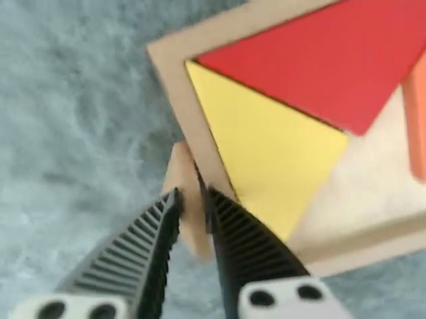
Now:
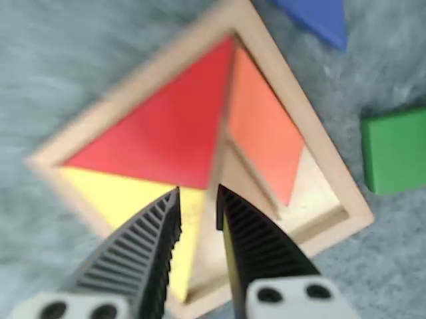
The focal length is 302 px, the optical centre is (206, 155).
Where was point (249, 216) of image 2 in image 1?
on the gripper
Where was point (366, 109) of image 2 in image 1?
out of view
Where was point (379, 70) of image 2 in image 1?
out of view
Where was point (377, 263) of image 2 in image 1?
out of view
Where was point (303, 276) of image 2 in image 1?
on the gripper
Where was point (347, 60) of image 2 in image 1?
out of view
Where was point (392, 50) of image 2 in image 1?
out of view
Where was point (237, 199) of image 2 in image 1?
on the gripper
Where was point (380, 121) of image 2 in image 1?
out of view
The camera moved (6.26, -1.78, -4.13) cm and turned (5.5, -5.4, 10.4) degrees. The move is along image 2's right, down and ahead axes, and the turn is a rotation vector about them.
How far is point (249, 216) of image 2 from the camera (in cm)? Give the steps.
In image 1: it moves with the camera, so can't triangulate
Depth by eye ~ 10.5 cm
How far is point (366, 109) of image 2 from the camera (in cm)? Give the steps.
In image 1: out of view, so can't triangulate
Depth by eye ~ 13.3 cm
